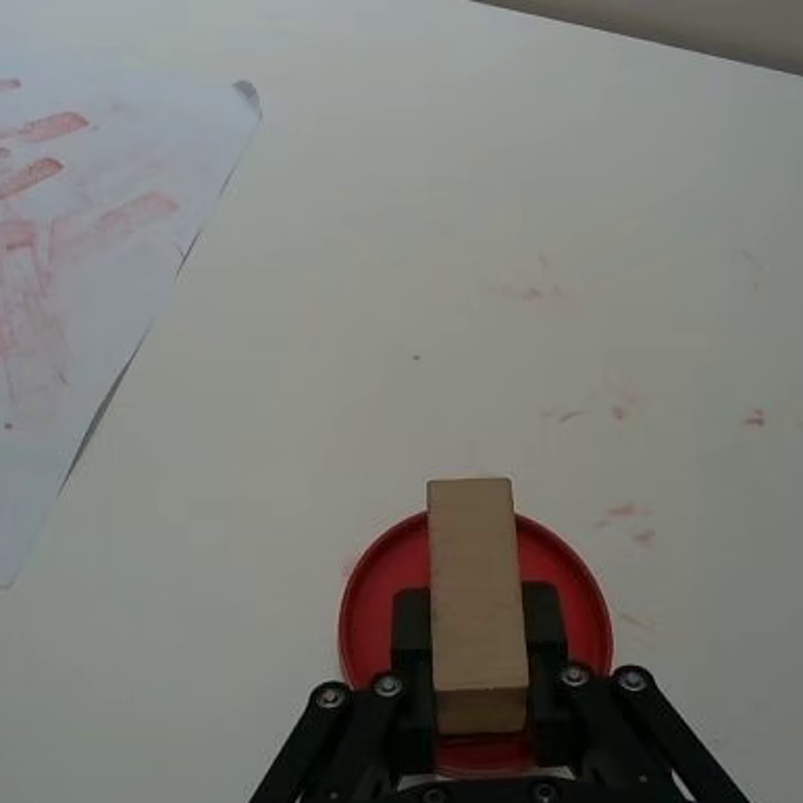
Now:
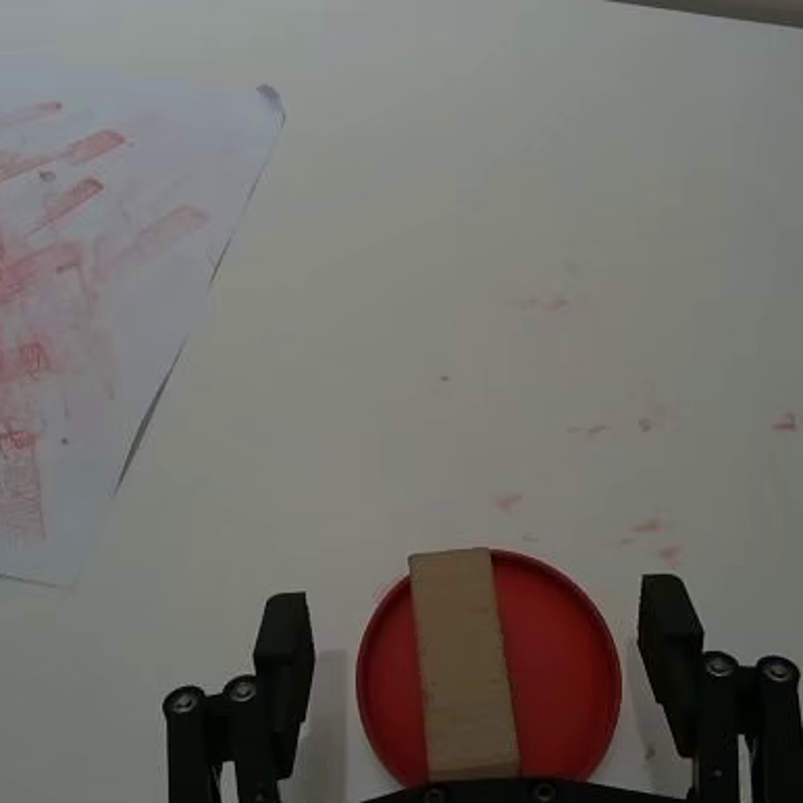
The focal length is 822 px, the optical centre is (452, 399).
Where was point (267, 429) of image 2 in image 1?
[237, 423]
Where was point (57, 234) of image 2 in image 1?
[9, 210]
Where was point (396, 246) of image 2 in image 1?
[377, 247]
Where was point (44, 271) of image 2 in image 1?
out of view
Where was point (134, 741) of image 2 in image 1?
[76, 760]
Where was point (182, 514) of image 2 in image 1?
[140, 509]
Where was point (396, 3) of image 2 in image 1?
[376, 16]
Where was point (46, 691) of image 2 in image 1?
out of view
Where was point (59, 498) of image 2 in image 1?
out of view
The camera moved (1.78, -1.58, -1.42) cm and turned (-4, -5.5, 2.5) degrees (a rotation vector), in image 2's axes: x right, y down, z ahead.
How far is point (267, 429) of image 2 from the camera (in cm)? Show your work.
In image 1: (237, 423)
Lens distortion: small
Without the rotation = (237, 423) rotated by (4, 5.5, -2.5) degrees = (319, 373)
Parallax in y = 373 − 429 = -56 px
Pixels from centre = 373 − 399 = -26 px
Depth = (focal length × move down − pixels from centre × move ahead) ÷ parallax = (822 × (-1.58) − (-26) × (-1.42)) ÷ (-56) = (-1298.76 − 36.92) ÷ (-56) = -1335.68 ÷ (-56) = 23.9 cm
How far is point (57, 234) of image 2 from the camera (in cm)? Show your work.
In image 1: (9, 210)
Lens distortion: small
Without the rotation = (9, 210) rotated by (4, 5.5, -2.5) degrees = (91, 176)
Parallax in y = 176 − 234 = -58 px
Pixels from centre = 176 − 399 = -223 px
Depth = (focal length × move down − pixels from centre × move ahead) ÷ parallax = (822 × (-1.58) − (-223) × (-1.42)) ÷ (-58) = (-1298.76 − 316.66) ÷ (-58) = -1615.42 ÷ (-58) = 27.9 cm
